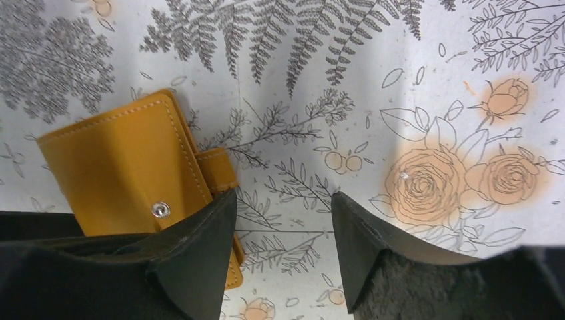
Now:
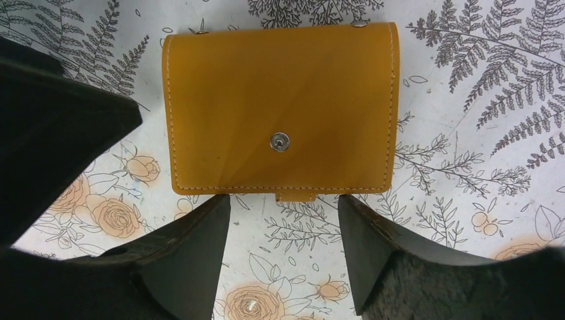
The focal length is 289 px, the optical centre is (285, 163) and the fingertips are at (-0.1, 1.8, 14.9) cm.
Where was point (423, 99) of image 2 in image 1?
[195, 92]
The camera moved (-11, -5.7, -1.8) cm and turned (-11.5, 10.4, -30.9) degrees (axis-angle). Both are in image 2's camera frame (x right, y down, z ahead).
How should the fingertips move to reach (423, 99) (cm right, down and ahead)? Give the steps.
Same point in image 1: (195, 92)
Lens distortion: small
Corrected for the turn = (195, 92) rotated by (11.5, -10.4, 30.9) degrees = (200, -37)
Parallax in x = 200 - 423 = -223 px
Pixels from centre = 200 - 285 = -85 px
Depth = (focal length * move right - pixels from centre * move ahead) / parallax = (289 * (-11) - (-85) * (-1.8)) / (-223) = (-3179 - 153) / (-223) = -3332 / (-223) = 14.9 cm
Right of the camera = (x - centre x) * depth / focal length = (423 - 285) * 14.9 / 289 = 7.1 cm
Down from the camera = (y - centre y) * depth / focal length = (99 - 163) * 14.9 / 289 = -3.3 cm
Offset = (right, down, depth) - fingertips = (7.1, -3.3, 14.9) - (-0.1, 1.8, 14.9) = (7.2, -5.1, 0.0) cm
Between the fingers? no
